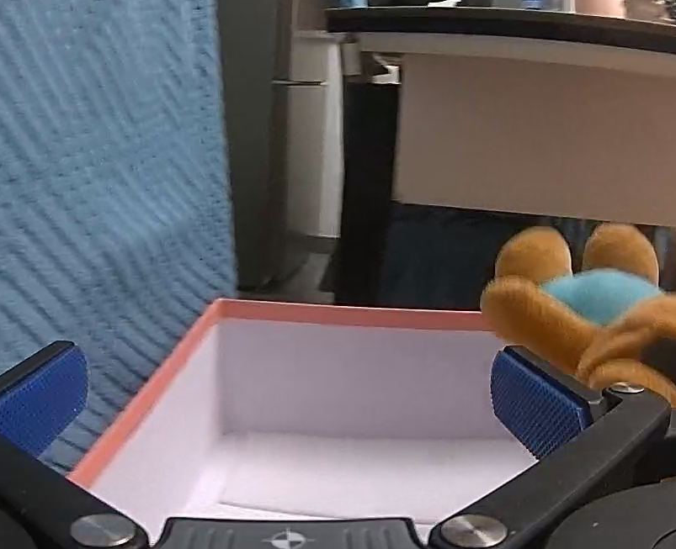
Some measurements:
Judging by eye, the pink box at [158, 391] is 33 centimeters from the camera.
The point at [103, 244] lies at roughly 30 centimeters from the camera.
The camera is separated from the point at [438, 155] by 60 centimeters.
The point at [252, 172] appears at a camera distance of 183 centimeters.
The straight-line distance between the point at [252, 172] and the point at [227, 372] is 142 centimeters.
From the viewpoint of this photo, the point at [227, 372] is 46 centimeters away.
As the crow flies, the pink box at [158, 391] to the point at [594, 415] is 27 centimeters.
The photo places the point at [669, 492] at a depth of 7 centimeters.
